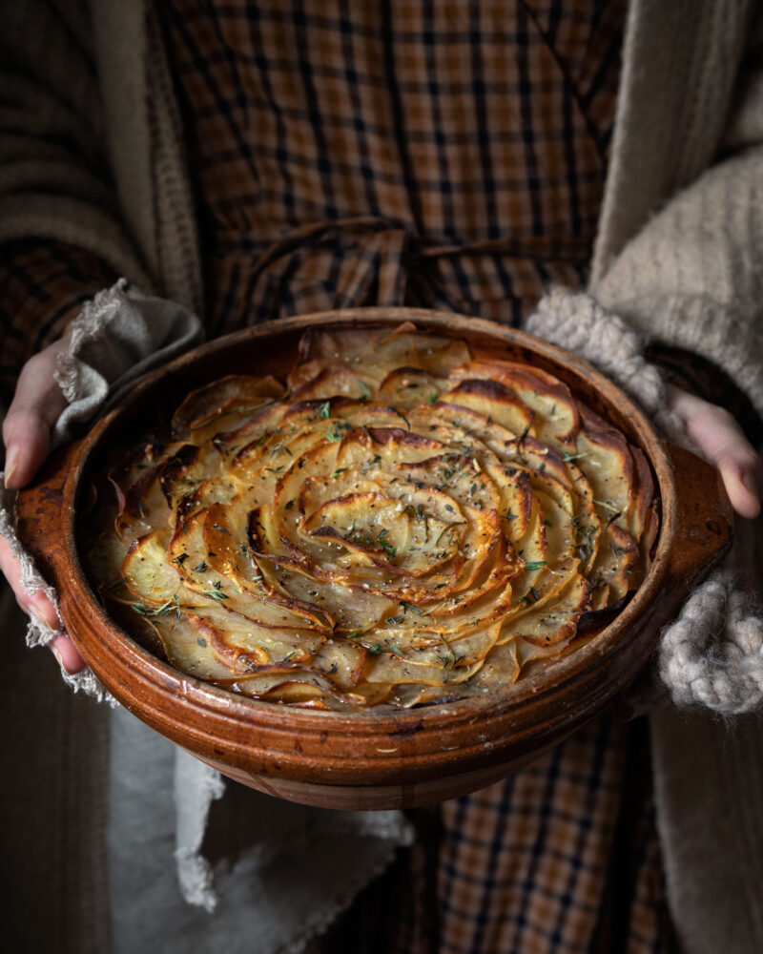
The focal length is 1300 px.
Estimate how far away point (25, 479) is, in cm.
67.2
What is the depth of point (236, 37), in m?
0.852
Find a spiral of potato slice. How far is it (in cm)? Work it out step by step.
Location: (375, 526)
Endpoints: (89, 552), (653, 499)
Span in the image = sqrt((653 - 89)^2 + (552 - 499)^2) = 566 px
Real span: about 28.8 cm
Distance = focal length * real span / span in the image = 1300 * 28.8 / 566 = 66.1 cm
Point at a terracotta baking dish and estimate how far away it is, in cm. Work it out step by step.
Location: (370, 737)
Endpoints: (60, 604), (675, 604)
Span in the image = 675 - 60 = 615 px
Real span: about 28.1 cm
Distance = focal length * real span / span in the image = 1300 * 28.1 / 615 = 59.4 cm
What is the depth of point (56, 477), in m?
0.677
